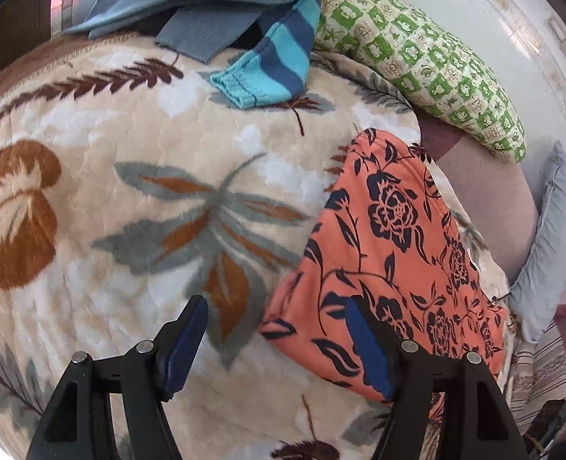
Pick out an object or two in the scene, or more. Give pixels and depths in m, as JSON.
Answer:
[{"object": "leaf-patterned blanket", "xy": [118, 210], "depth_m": 0.132}, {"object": "striped sleeve", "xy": [275, 60], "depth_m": 0.251}, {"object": "orange floral garment", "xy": [386, 249], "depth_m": 0.201}, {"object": "green pillow", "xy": [425, 64], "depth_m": 0.269}]

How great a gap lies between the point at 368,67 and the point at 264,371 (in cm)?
42.8

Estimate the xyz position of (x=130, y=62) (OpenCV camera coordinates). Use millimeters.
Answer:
(-167, -189, 178)

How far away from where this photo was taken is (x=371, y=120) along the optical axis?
0.328m

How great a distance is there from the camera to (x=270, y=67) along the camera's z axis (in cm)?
25.0

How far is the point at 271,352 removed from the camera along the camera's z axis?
141 millimetres

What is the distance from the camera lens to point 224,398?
0.111 metres

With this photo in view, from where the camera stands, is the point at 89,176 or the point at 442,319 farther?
the point at 442,319

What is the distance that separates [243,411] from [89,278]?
0.122 meters

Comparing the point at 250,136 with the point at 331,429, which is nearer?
the point at 331,429

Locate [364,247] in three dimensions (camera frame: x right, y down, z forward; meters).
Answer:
(0.067, 0.014, 0.190)

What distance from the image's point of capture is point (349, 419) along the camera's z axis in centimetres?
14.9

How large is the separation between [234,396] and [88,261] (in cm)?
12.0

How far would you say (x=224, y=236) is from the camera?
0.160 m

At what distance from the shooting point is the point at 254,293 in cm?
15.2

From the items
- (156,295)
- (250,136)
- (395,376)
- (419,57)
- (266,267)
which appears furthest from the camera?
(419,57)

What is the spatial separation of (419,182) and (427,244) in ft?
0.235

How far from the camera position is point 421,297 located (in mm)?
205
